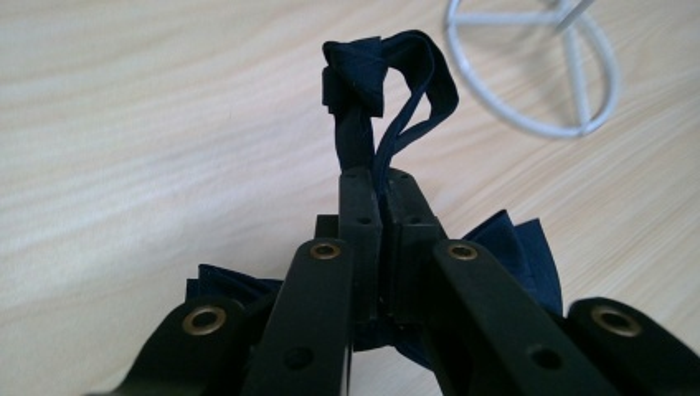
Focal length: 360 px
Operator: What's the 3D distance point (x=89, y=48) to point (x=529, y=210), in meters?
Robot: ~0.25 m
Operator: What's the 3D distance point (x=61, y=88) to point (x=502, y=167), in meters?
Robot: ~0.23 m
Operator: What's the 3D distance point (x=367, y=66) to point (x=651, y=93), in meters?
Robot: ~0.29 m
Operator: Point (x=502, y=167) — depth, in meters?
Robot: ~0.22 m
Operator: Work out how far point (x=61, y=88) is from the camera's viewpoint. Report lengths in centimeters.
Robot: ~16 cm
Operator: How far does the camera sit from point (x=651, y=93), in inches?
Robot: ~11 in
